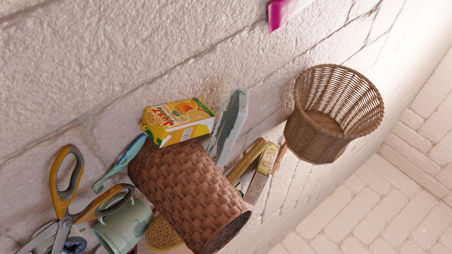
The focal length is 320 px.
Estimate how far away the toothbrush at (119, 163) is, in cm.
56.2
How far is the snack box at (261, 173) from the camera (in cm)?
98.6
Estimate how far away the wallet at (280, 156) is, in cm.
109.9
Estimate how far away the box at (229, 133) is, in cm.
64.3
